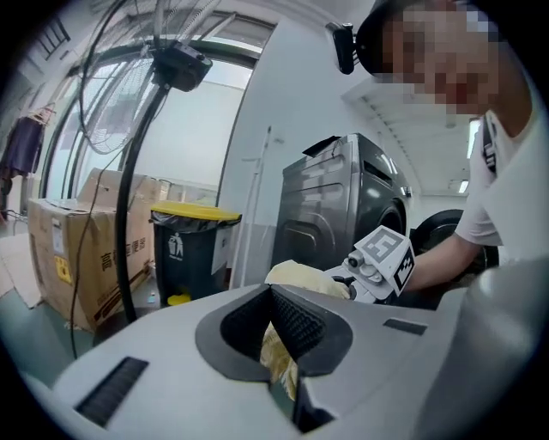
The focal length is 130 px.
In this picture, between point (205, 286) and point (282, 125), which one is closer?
point (205, 286)

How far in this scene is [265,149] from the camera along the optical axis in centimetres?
52.5

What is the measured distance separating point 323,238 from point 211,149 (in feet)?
3.907

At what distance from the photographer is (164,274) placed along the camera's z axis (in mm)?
511

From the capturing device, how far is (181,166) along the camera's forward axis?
37.49 inches

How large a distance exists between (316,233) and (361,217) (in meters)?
0.161

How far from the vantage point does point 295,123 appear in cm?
102.1

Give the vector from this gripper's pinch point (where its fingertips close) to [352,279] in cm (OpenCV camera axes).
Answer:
(12.5, 4.2, 7.5)

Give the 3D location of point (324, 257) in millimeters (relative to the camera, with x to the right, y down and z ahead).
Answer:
(164, 110, 379)

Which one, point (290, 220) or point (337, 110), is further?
point (337, 110)

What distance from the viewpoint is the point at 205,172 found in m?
1.030

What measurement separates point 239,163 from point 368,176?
2.683 feet

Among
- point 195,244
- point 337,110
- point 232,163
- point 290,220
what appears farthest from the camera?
point 337,110

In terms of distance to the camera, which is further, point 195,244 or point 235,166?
point 235,166

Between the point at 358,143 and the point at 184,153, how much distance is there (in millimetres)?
1281

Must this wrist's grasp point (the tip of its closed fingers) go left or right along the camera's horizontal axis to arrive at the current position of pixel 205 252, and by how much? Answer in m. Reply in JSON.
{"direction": "left", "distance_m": 0.290}

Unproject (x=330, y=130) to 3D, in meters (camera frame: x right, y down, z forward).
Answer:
(0.652, -1.024, 1.193)

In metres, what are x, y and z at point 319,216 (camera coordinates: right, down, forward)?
(0.160, -0.017, 0.422)

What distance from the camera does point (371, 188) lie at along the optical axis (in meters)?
0.315

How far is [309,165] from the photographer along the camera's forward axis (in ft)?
1.642

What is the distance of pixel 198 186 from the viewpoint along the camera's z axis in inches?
40.19

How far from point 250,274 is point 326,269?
19.47 inches

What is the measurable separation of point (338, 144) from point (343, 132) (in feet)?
4.630

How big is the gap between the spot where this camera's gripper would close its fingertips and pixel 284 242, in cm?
52.5

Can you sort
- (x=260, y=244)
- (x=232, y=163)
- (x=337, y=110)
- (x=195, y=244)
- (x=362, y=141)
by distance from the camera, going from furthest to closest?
(x=337, y=110) > (x=232, y=163) > (x=260, y=244) > (x=195, y=244) > (x=362, y=141)

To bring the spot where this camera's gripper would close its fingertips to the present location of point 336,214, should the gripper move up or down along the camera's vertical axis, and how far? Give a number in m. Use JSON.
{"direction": "up", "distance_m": 0.076}

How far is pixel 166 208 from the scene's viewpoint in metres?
0.449
